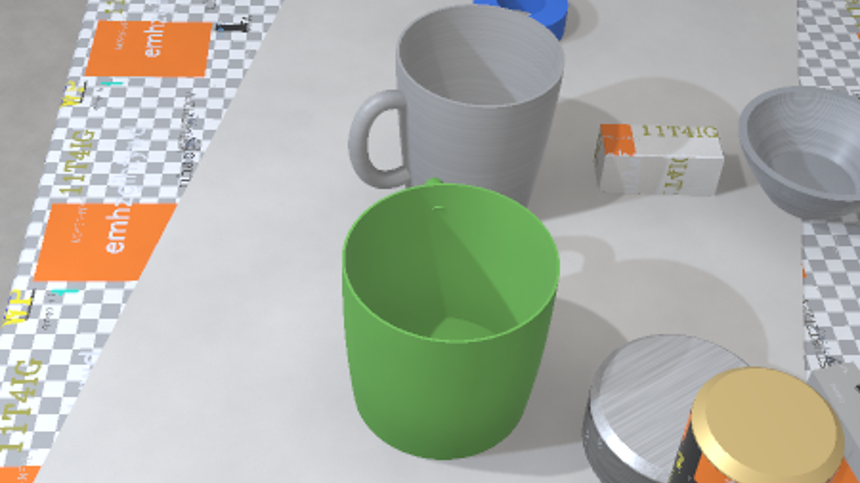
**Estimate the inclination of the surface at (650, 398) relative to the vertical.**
Around 90°

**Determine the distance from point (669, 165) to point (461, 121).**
Around 14.1 cm

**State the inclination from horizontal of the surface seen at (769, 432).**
Around 0°

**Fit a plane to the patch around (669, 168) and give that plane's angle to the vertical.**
Around 0°

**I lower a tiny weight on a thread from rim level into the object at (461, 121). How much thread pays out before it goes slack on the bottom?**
Around 8.6 cm

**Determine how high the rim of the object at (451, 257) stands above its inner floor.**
Around 8.6 cm

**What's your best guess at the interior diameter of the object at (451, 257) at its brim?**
Around 9.1 cm

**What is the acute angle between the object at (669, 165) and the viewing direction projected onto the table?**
Around 87°

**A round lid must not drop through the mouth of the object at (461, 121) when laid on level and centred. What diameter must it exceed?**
Around 8.3 cm

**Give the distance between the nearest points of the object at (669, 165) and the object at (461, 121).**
Around 3.5 cm

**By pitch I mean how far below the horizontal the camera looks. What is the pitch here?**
Around 46°

